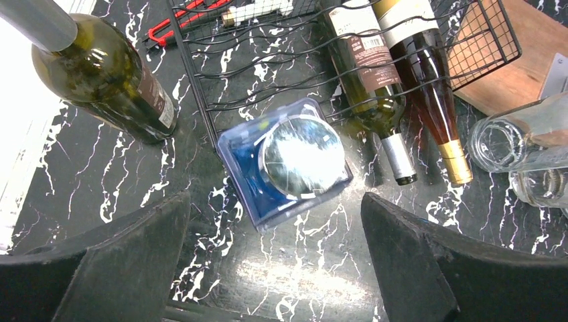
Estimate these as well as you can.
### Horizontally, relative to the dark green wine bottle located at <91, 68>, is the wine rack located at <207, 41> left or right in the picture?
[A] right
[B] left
[A] right

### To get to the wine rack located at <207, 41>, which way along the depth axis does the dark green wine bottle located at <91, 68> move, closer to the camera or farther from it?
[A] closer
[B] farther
[B] farther

